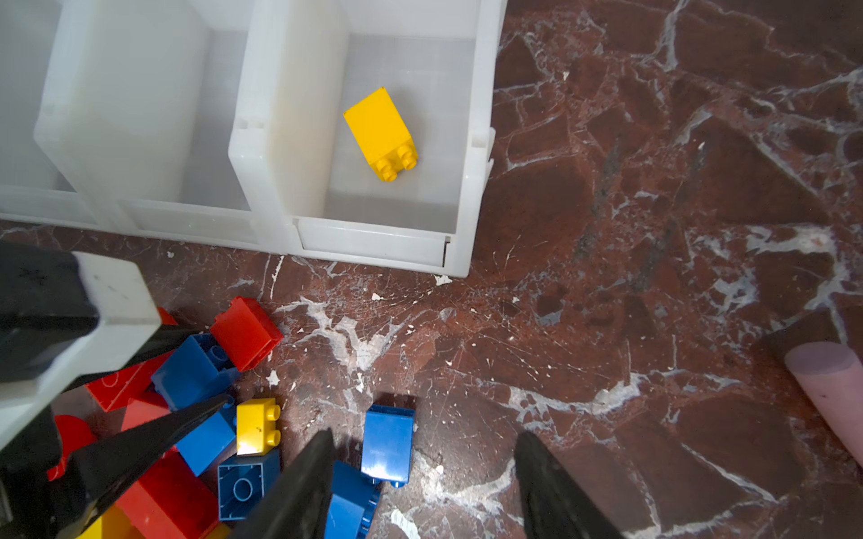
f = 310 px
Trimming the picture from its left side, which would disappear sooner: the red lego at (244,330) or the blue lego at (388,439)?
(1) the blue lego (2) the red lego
2
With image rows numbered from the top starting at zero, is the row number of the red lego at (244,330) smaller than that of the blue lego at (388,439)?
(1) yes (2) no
1
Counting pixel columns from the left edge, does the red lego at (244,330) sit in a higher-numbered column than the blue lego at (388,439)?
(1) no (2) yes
1
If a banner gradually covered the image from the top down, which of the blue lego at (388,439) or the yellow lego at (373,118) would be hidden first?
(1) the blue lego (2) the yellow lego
2
